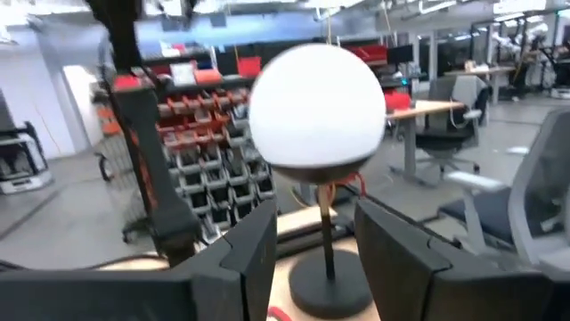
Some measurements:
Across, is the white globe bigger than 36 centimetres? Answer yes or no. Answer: no
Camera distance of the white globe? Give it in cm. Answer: 35.4 centimetres
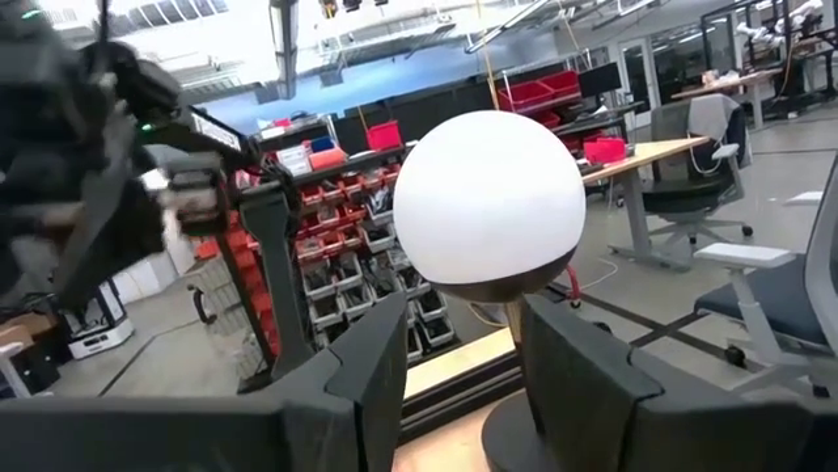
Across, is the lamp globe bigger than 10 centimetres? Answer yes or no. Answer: yes
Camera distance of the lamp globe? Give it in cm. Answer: 37.7 centimetres
